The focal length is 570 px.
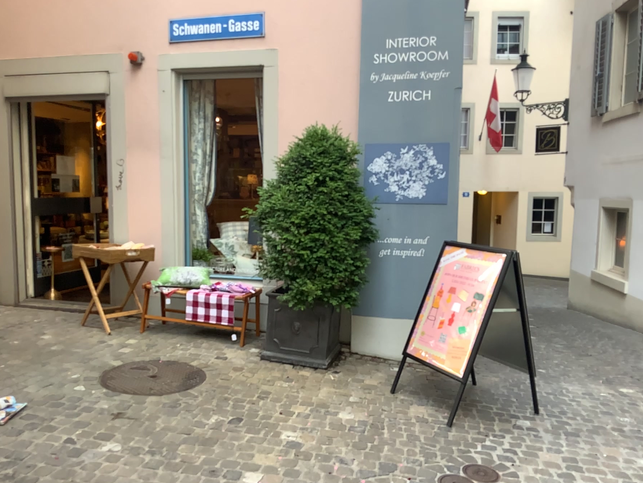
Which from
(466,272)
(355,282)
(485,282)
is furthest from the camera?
(355,282)

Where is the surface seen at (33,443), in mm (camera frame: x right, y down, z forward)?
(-1451, 1013, 2868)

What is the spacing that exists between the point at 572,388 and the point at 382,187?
2.16m

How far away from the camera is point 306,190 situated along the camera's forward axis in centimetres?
422

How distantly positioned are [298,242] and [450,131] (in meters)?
1.57

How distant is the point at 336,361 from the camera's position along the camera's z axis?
4625 mm

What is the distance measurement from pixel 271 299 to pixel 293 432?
51.7 inches

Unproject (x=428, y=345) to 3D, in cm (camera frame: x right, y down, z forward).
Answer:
(71, 69, 382)

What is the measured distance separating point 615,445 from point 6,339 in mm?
4509

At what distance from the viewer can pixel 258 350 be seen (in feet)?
15.5

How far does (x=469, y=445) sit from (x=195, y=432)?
1.52 m

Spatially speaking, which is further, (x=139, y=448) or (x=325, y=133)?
(x=325, y=133)

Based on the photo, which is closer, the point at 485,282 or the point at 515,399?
the point at 485,282

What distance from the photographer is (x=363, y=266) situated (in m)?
4.30

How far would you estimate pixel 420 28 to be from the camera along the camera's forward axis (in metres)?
4.65

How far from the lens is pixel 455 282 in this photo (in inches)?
153

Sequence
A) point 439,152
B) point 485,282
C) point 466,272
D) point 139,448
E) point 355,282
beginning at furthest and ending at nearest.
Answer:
point 439,152 → point 355,282 → point 466,272 → point 485,282 → point 139,448

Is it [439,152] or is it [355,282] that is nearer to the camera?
[355,282]

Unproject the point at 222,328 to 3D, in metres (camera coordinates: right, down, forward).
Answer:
(-0.84, 0.74, 4.88)

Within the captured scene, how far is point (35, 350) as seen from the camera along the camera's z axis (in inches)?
174

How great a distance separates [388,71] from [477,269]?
74.2 inches

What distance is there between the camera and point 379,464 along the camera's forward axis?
9.52 ft

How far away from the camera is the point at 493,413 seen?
3.76 m
